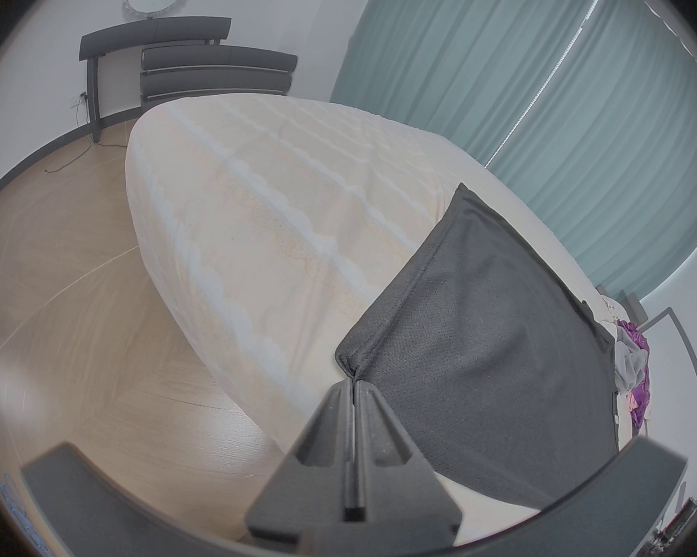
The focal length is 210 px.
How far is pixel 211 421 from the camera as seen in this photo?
0.354 meters

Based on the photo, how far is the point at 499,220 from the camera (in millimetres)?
304

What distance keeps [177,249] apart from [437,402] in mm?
199

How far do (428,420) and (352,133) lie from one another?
0.427m

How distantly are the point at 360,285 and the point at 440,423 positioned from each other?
99 mm

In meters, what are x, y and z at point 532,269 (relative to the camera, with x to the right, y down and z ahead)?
(0.301, -0.015, 0.268)

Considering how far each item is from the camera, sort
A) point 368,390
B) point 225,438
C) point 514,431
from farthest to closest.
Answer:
point 225,438 → point 514,431 → point 368,390

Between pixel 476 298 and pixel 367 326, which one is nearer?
pixel 367 326

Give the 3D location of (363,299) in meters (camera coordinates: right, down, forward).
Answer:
(0.009, 0.013, 0.133)

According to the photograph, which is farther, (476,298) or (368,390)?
(476,298)

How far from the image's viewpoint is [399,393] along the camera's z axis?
0.102m

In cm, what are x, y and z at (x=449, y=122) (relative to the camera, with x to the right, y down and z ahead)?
(75.2, -118.8, 123.8)

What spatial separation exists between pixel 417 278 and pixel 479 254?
121mm

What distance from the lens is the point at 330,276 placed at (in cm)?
13.4

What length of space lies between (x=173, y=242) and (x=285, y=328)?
0.363ft

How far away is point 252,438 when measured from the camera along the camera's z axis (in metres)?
0.366

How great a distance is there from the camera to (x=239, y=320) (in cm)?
10.8

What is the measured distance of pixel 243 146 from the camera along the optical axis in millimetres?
187

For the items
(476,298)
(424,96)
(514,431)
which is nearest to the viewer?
(514,431)

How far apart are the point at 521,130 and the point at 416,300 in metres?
1.708

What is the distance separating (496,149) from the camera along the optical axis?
3.677ft

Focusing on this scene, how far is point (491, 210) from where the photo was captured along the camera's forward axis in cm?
30.7

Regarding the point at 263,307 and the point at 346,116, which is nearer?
the point at 263,307
